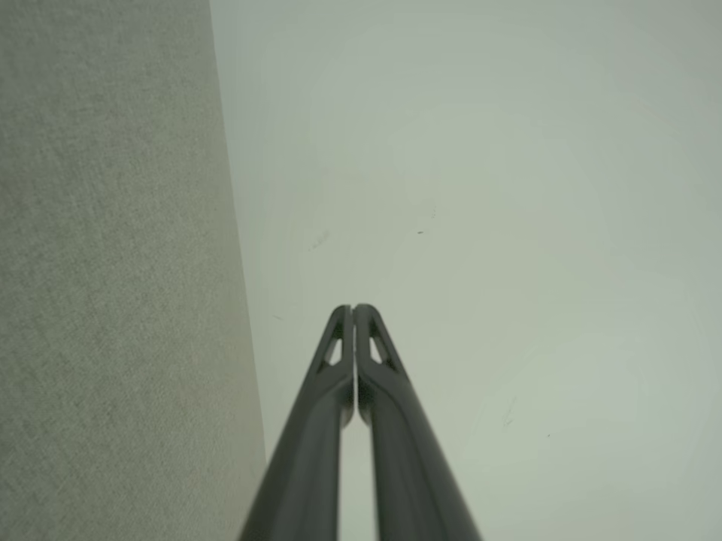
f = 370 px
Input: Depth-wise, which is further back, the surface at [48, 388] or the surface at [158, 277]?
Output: The surface at [158, 277]
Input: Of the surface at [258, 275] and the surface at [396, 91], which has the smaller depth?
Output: The surface at [396, 91]
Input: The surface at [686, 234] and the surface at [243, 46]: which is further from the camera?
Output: The surface at [686, 234]
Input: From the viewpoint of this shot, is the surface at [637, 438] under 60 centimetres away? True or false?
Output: False
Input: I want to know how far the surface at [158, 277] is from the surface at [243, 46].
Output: 42.0 centimetres
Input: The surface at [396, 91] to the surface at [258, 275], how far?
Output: 37.4 centimetres
